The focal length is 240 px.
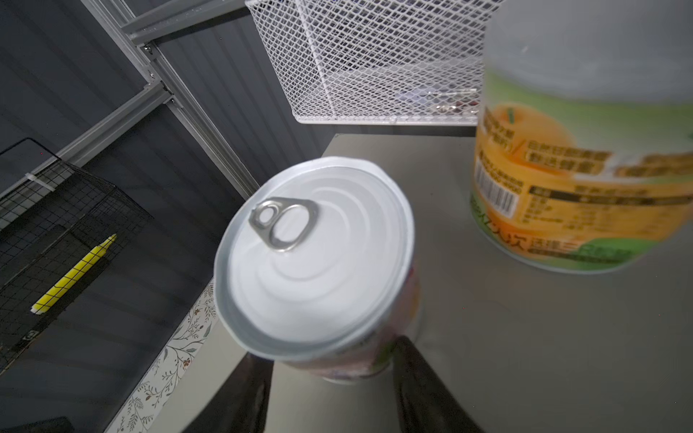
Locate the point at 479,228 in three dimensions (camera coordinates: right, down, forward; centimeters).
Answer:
(7.8, 0.9, 13.0)

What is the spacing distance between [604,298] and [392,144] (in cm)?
14.1

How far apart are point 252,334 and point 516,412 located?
0.10 meters

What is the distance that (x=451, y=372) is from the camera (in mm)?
101

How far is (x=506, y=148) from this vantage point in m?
0.09

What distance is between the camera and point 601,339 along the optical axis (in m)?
0.09

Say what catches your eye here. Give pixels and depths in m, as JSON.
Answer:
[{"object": "orange-and-green can", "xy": [585, 168], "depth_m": 0.072}]

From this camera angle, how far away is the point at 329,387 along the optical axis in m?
0.11

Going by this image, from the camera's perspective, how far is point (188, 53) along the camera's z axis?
46.2cm

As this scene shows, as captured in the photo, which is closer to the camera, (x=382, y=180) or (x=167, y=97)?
(x=382, y=180)

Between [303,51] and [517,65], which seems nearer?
[517,65]

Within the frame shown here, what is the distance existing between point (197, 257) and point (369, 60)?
676 mm

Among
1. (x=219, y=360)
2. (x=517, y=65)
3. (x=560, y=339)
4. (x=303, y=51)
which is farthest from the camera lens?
(x=303, y=51)

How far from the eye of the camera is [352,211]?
8.8 centimetres

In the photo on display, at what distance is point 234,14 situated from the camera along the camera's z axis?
35.7 centimetres

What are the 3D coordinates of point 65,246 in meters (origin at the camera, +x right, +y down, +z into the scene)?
(-0.425, 0.053, 0.384)

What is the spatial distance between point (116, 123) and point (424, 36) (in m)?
0.58

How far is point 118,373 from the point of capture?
55.5cm
